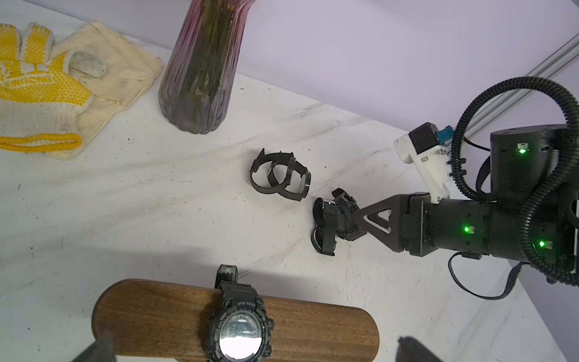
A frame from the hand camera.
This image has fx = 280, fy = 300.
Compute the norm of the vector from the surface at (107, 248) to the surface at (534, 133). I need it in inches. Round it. 17 in
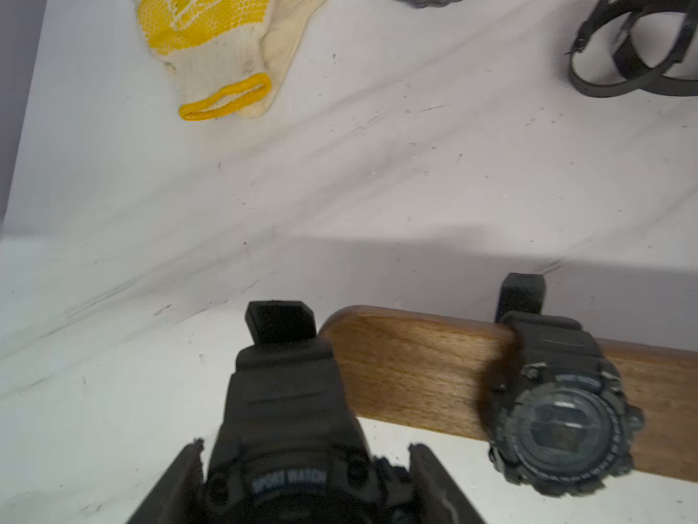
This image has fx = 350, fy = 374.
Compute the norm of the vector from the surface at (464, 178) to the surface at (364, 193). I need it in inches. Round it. 3 in
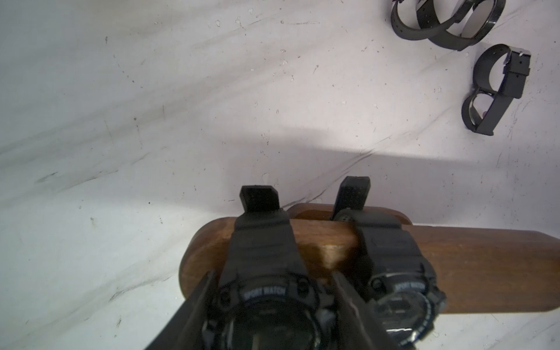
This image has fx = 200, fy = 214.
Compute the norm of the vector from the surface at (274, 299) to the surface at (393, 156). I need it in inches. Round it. 8 in
